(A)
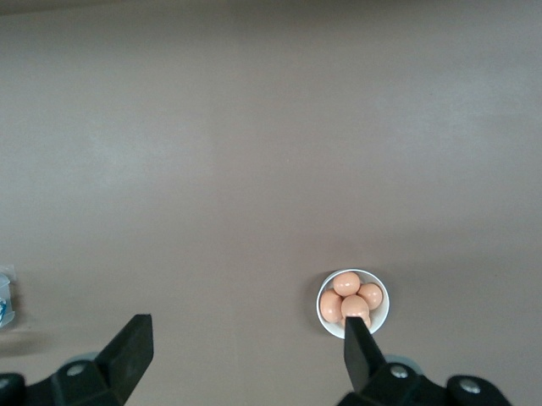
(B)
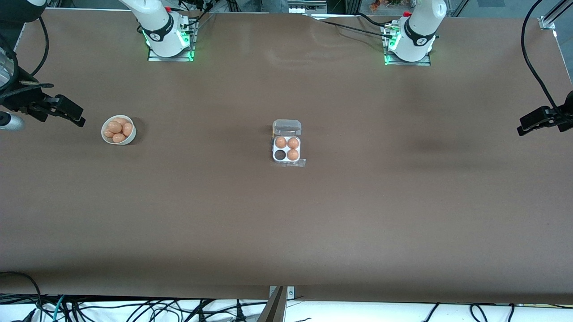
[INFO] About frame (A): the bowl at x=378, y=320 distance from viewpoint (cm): 53.4
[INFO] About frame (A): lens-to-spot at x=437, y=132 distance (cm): 54.8
